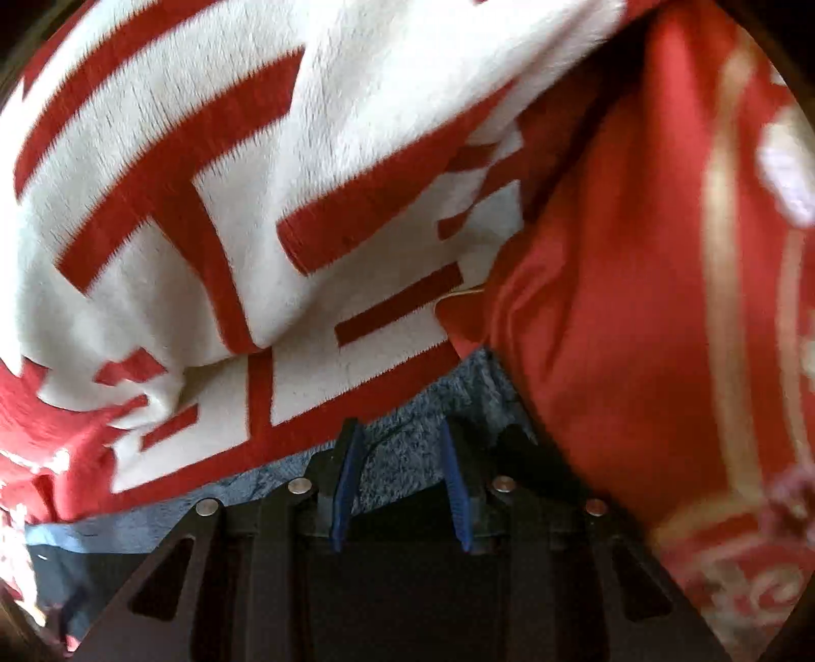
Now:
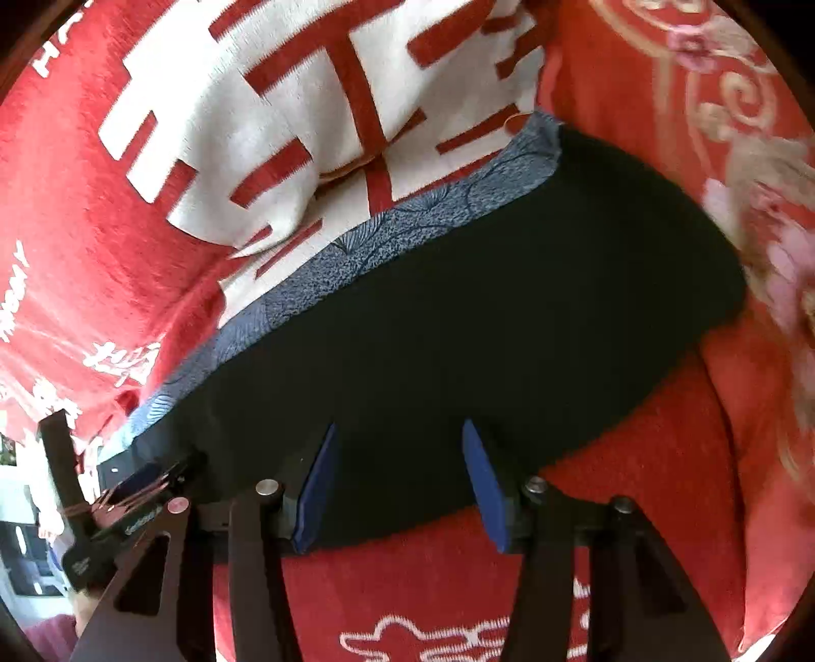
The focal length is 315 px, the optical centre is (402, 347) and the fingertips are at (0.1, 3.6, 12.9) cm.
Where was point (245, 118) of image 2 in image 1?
[76, 314]
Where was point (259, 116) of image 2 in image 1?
[89, 314]
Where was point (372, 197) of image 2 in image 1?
[251, 405]
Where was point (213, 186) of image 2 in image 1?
[69, 375]
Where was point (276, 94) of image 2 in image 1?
[102, 293]
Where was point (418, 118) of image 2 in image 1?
[312, 313]
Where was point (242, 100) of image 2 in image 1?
[66, 296]
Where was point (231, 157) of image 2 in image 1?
[75, 350]
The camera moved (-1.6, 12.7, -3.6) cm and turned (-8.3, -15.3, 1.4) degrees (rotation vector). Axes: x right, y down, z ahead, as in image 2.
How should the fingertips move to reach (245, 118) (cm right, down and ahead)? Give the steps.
In image 1: (76, 314)
Lens distortion: too large to triangulate
Depth by eye ≈ 14.8 cm
Right of the camera ≈ -10.4 cm
Down from the camera ≈ -15.2 cm
Offset = (right, down, depth) − fingertips = (-10.4, -15.2, 14.8) − (0.1, 3.6, 12.9) = (-10.5, -18.8, 1.9) cm
Between the fingers? no
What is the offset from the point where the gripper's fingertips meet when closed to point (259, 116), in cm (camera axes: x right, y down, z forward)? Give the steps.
In image 1: (89, 314)
Lens distortion: too large to triangulate
Depth by eye ≈ 15.0 cm
Right of the camera ≈ -9.5 cm
Down from the camera ≈ -15.3 cm
Offset = (right, down, depth) − fingertips = (-9.5, -15.3, 15.0) − (0.1, 3.6, 12.9) = (-9.6, -18.9, 2.1) cm
Between the fingers? no
